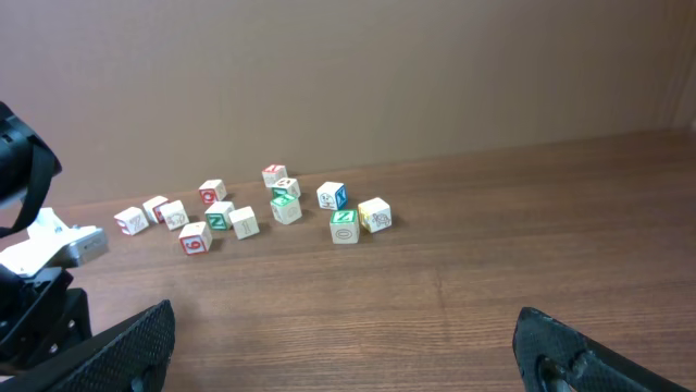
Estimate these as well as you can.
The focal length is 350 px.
Suppose the robot is aiming for the baseball cube at pixel (194, 237) but is positioned above the green-faced cube at pixel (344, 223) by mistake. To fix this, should it move left or right? Answer: left
Putting the baseball cube at pixel (194, 237) into the spot the green-faced cube at pixel (344, 223) currently occupies means moving it which way in the image, left or right? Answer: right
